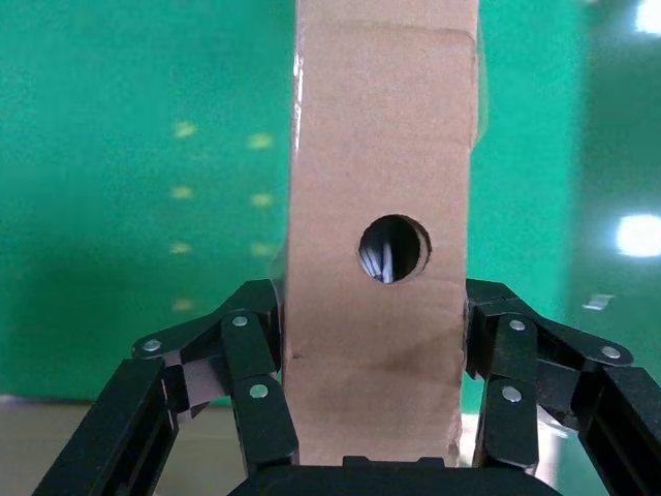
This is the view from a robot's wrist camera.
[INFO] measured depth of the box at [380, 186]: 123 mm
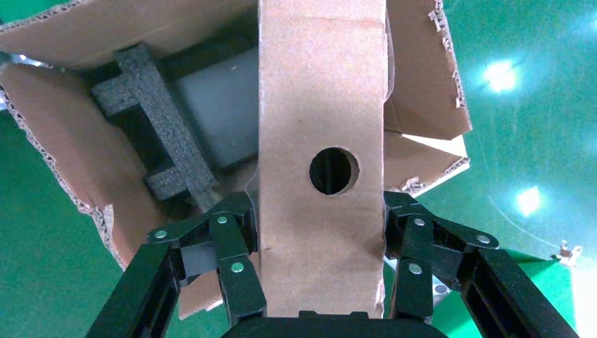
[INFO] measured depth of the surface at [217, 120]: 527 mm
